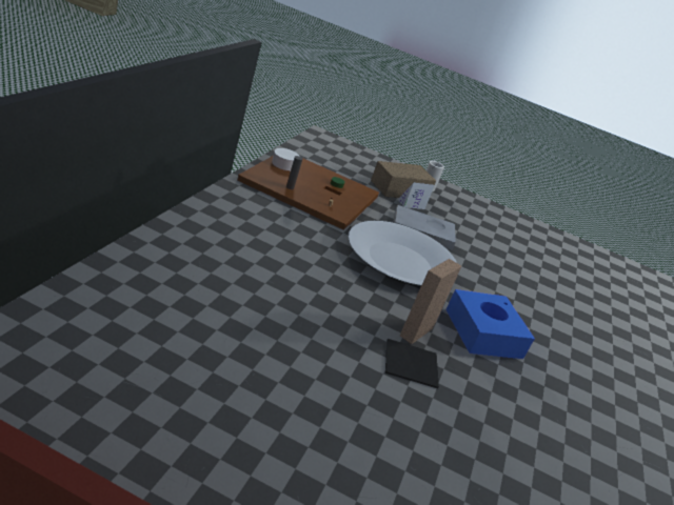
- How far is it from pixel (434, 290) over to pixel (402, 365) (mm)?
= 101
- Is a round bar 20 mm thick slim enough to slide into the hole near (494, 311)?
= yes
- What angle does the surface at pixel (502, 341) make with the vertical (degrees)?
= 0
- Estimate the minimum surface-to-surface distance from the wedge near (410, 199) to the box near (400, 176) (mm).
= 6
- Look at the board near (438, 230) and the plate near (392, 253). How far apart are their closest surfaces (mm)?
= 12
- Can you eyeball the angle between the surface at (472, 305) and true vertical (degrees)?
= 89
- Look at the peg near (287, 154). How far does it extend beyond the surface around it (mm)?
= 21
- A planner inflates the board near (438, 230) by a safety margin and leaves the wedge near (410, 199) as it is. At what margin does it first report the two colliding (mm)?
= 37
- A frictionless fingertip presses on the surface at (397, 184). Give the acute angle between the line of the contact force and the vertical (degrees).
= 90
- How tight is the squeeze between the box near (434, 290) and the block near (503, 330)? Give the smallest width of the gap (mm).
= 40
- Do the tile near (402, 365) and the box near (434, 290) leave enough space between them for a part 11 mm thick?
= no
